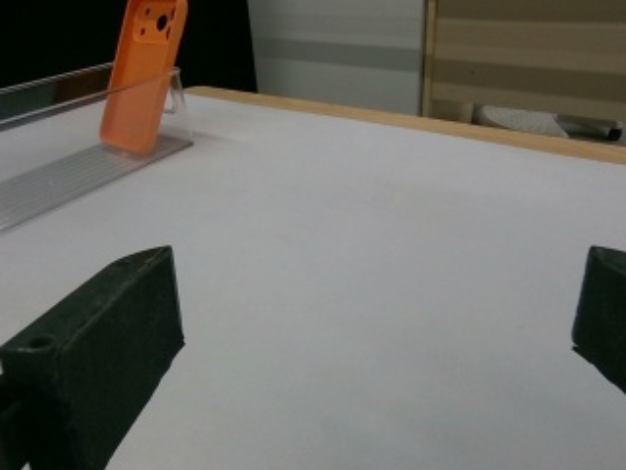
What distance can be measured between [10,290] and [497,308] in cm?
28.2

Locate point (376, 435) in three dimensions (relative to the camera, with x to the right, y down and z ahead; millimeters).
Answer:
(25, 80, 167)

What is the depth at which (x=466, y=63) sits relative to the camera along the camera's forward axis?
1365mm

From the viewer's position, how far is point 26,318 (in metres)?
0.241

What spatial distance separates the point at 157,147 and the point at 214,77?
3.660ft

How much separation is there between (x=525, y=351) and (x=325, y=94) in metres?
1.629

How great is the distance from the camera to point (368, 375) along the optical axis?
0.625ft

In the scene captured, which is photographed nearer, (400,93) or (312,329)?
(312,329)

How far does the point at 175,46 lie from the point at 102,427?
15.93 inches

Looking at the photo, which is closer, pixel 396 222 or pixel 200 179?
pixel 396 222

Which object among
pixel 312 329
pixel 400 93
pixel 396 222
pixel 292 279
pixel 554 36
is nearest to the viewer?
pixel 312 329

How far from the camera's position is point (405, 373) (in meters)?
0.190

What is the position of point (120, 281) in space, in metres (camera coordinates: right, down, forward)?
(-0.034, 0.008, 0.076)

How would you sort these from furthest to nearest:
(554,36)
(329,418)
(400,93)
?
(400,93) > (554,36) > (329,418)

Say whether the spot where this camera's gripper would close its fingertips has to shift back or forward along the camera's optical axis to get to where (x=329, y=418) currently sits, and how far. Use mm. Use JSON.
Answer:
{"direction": "forward", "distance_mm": 64}

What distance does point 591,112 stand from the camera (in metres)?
1.229

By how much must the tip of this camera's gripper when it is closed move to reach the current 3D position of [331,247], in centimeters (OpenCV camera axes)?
(-0.3, 0.0, 16.2)

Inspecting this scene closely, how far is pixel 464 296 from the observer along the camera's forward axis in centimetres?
22.6

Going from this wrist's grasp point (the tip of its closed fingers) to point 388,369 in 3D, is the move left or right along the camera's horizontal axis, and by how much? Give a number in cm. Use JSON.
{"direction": "right", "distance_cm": 1.9}

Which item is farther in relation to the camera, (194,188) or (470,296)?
(194,188)

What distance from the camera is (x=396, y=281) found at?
0.241 m

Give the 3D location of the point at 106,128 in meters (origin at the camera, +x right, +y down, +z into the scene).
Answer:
(-0.176, -0.091, 0.372)

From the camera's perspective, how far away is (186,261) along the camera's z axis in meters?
0.274

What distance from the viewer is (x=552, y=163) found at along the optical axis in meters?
0.343

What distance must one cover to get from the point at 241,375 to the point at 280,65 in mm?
1732

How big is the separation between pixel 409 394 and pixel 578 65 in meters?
1.362

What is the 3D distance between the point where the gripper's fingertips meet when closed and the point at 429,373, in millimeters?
101
